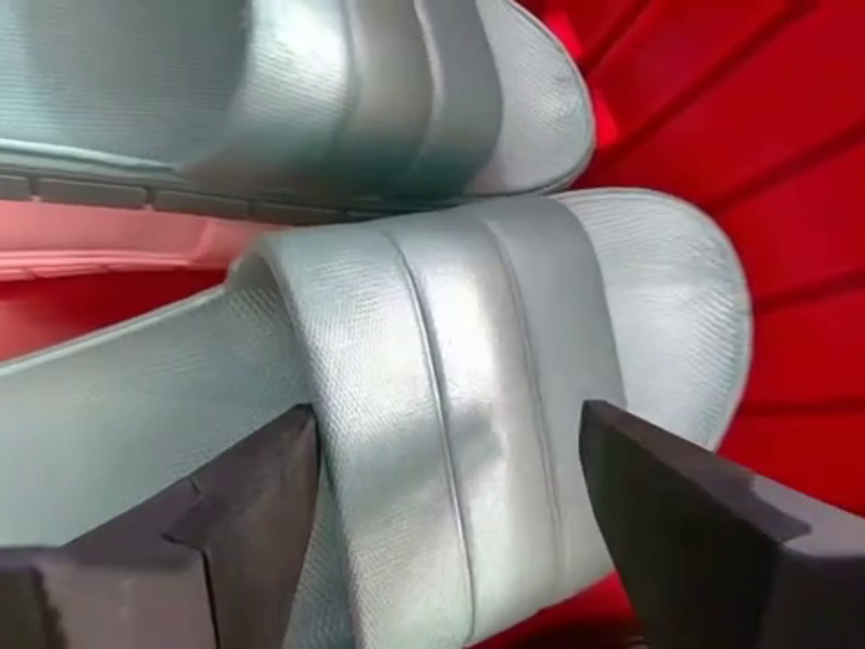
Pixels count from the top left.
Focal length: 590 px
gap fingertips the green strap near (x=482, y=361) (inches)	0.6
